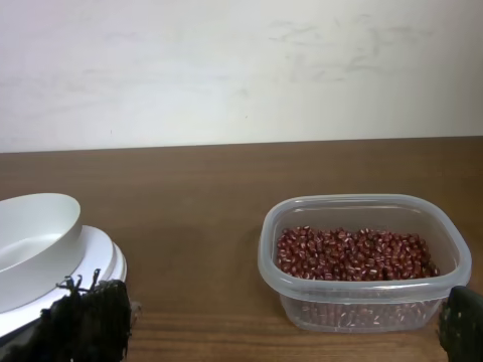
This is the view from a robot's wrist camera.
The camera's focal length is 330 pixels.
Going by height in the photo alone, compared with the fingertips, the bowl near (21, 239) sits higher.
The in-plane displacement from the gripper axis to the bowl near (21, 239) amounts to 10.5 in to the left and 4.6 in down.
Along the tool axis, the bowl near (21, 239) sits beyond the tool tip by 7.6 in.
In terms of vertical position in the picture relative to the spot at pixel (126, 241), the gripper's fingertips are further down.
